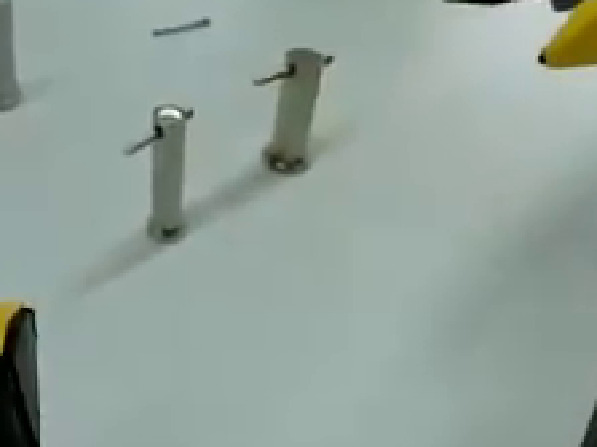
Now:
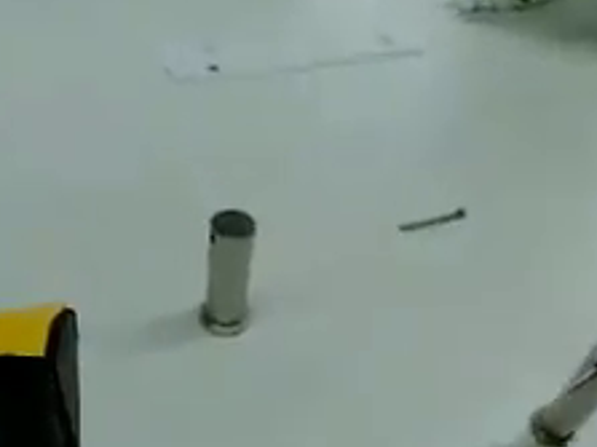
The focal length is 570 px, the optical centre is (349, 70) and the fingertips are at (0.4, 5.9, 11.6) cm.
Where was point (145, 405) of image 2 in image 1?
out of view
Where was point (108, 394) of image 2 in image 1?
out of view
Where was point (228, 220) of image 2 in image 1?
out of view
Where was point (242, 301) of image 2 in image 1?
[14, 82]
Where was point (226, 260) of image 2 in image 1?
out of view
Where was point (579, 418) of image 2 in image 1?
[296, 134]
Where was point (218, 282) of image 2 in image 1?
out of view
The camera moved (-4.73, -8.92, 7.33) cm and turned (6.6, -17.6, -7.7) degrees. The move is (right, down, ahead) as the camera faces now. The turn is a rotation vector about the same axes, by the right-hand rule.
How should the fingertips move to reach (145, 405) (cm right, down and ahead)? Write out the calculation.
Same point in image 1: out of view, so can't triangulate
Depth ~ 20.0 cm
Right of the camera ~ -8.7 cm
Down from the camera ~ 14.2 cm
Offset = (right, down, depth) - fingertips = (-8.7, 14.2, 20.0) - (0.4, 5.9, 11.6) = (-9.1, 8.3, 8.4) cm
Between the fingers? no
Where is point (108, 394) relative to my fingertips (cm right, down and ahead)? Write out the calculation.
Same point in image 1: out of view, so can't triangulate
Depth ~ 19.9 cm
Right of the camera ~ -10.3 cm
Down from the camera ~ 13.9 cm
Offset = (right, down, depth) - fingertips = (-10.3, 13.9, 19.9) - (0.4, 5.9, 11.6) = (-10.7, 8.0, 8.3) cm
Between the fingers? no
